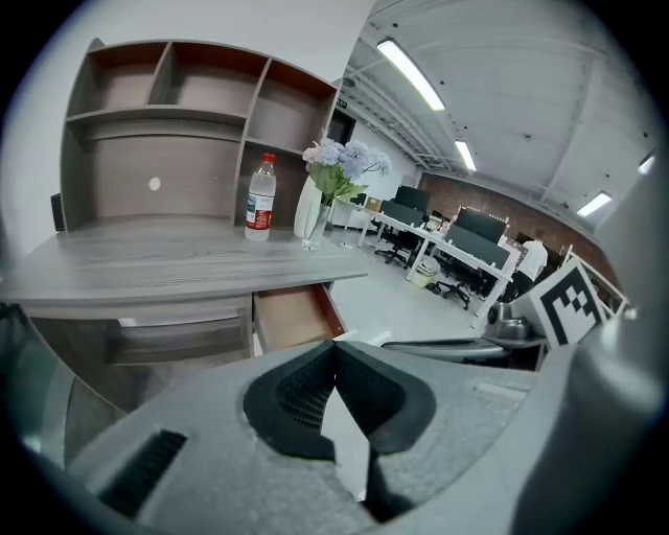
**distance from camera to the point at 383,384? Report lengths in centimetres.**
Around 6.0cm

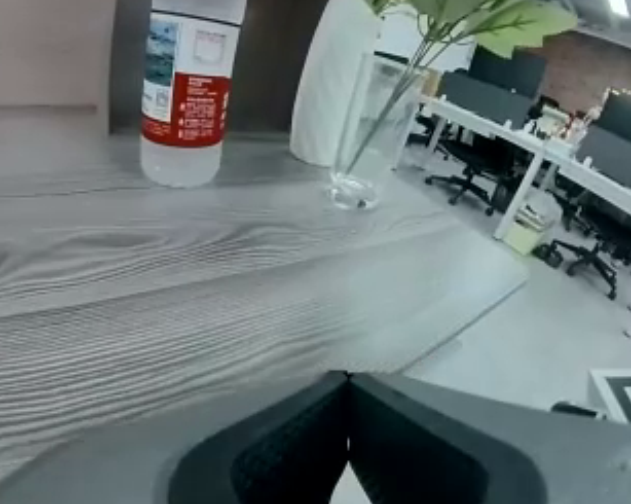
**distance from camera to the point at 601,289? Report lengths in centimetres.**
Around 186.0cm

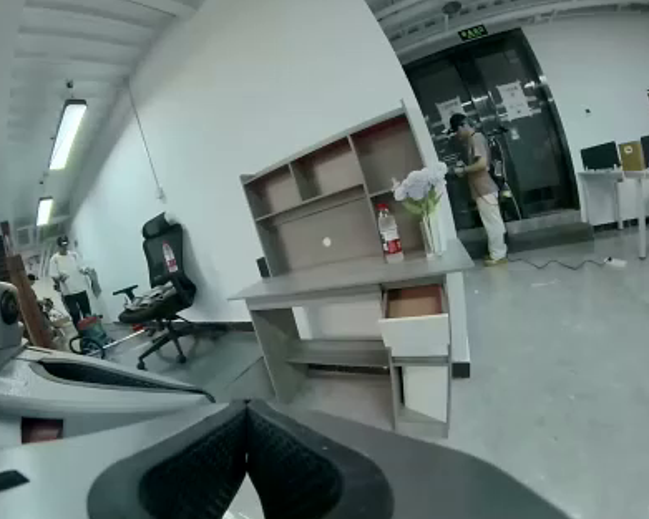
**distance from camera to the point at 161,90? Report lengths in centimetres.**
Around 151.0cm

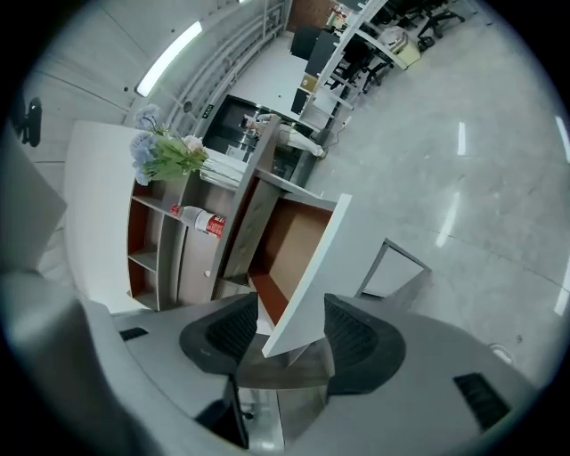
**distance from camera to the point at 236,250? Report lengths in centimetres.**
Around 23.8cm

